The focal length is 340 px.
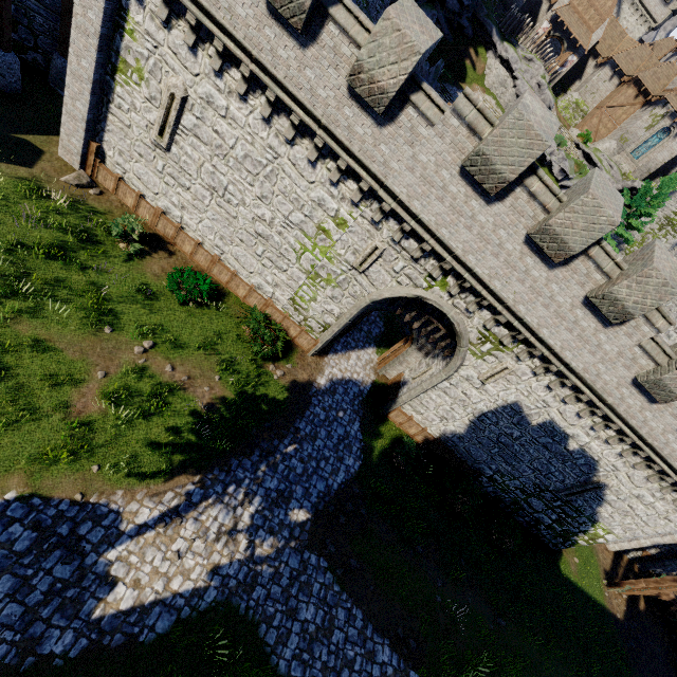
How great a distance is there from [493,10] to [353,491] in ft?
171

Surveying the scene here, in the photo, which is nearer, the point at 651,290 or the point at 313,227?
the point at 651,290

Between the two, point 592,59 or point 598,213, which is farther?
point 592,59

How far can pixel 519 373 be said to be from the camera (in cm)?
1424

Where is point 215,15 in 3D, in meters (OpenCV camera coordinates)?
(-3.55, -9.31, 9.75)

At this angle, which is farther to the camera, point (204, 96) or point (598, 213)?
point (204, 96)

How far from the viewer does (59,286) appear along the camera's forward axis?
1140 cm

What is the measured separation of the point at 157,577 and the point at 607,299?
15.4 metres

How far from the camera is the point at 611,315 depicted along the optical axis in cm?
1105

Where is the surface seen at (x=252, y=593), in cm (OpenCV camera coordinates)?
(-253, 751, 995)

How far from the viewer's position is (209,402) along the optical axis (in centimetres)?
1239

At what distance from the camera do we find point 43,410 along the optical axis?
9.34 m

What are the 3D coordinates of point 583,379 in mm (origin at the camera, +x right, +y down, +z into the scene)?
(9410, 1565, 13008)

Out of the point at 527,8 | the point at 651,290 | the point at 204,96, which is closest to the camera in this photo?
the point at 651,290

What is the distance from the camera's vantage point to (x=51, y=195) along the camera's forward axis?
12820 mm

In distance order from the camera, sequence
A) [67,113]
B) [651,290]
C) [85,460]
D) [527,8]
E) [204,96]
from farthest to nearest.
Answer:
1. [527,8]
2. [67,113]
3. [204,96]
4. [651,290]
5. [85,460]

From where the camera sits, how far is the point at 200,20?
10.0 m

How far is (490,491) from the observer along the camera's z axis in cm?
1917

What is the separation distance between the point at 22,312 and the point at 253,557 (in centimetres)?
1032

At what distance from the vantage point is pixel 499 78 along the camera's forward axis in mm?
37125

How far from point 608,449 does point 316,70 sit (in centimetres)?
1881

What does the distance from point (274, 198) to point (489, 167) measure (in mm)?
7531

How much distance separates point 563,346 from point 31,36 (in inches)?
1026
